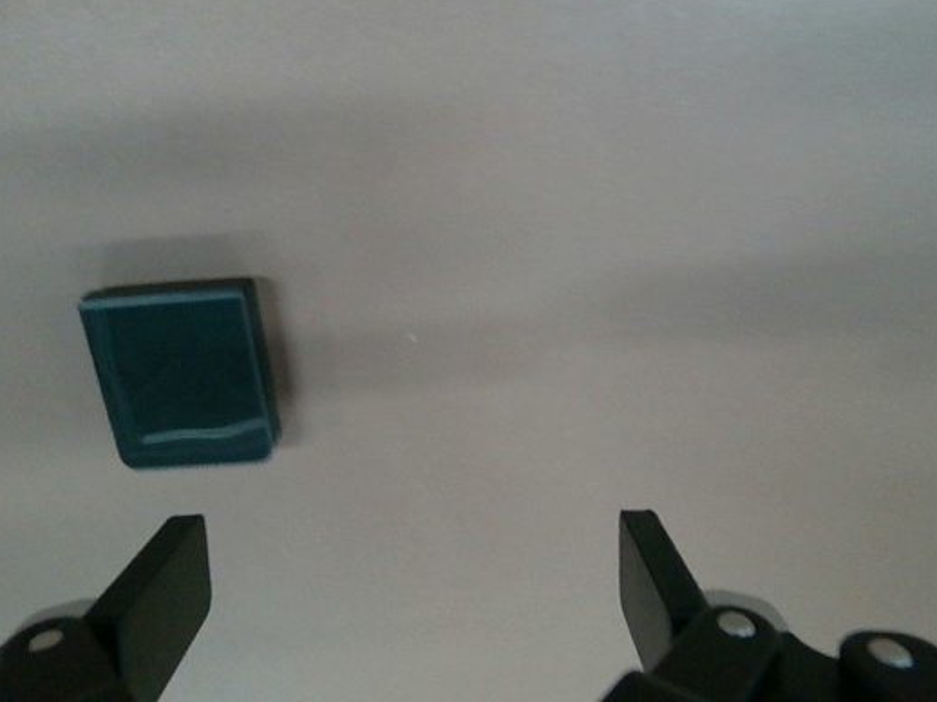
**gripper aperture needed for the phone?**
About 7.2cm

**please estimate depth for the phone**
About 29.5cm

